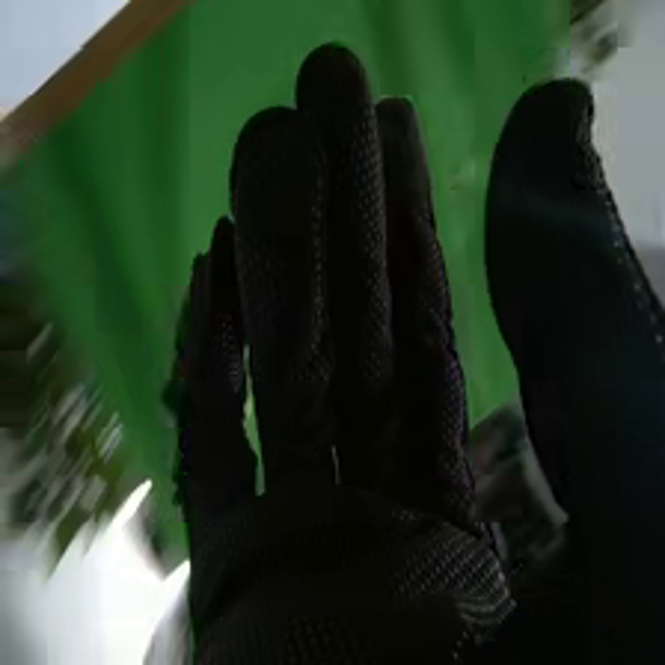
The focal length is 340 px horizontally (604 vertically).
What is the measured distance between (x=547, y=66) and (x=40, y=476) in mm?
3037

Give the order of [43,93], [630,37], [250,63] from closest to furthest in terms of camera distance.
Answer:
[43,93]
[250,63]
[630,37]

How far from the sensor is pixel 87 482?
2212mm

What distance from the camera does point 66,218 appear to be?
1.12 m

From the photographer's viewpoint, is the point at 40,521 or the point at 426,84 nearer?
the point at 426,84

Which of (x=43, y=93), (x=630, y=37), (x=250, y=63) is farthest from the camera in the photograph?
(x=630, y=37)

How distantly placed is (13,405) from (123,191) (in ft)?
5.53

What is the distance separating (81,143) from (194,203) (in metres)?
0.36

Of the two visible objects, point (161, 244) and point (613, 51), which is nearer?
point (161, 244)

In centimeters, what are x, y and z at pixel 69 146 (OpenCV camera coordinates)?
(-87.0, -33.7, 108.6)

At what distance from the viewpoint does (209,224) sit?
3.872 feet

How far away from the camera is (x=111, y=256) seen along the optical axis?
1155 millimetres

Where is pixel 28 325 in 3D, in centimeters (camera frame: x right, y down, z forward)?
(-190.4, -1.7, 205.8)

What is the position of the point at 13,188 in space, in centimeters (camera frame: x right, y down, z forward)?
(-105.2, -26.0, 108.7)

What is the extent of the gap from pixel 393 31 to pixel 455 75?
0.25 m

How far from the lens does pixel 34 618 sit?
208.6 centimetres

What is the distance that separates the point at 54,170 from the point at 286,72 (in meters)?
0.78

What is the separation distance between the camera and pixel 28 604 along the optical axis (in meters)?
2.08

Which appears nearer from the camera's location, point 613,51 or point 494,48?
point 494,48

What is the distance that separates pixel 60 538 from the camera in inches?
86.58

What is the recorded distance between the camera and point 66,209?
3.652 feet

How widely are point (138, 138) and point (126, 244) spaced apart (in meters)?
0.21

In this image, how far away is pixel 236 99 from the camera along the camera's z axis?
1130 mm
